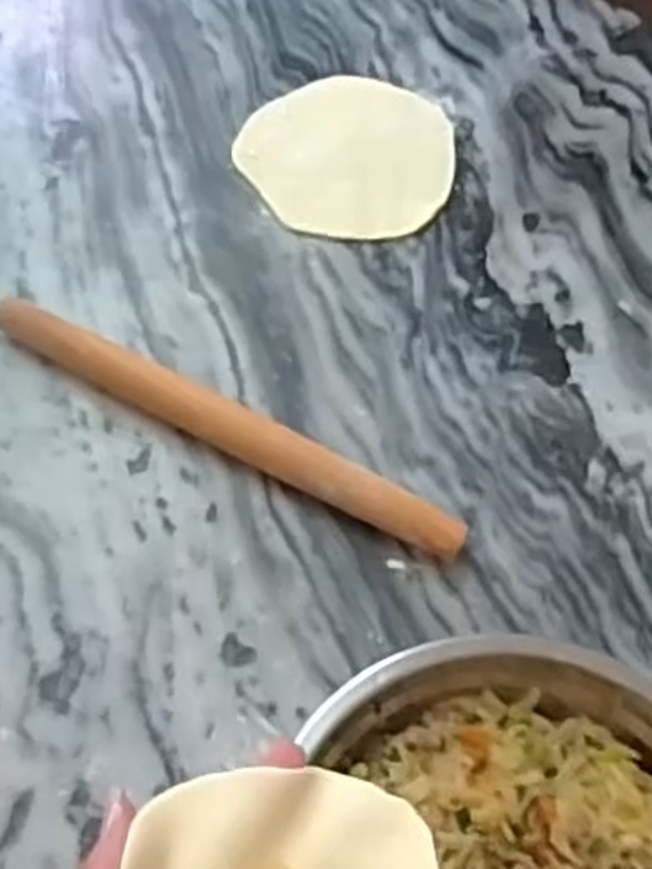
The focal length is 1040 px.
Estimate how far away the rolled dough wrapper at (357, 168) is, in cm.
64.4
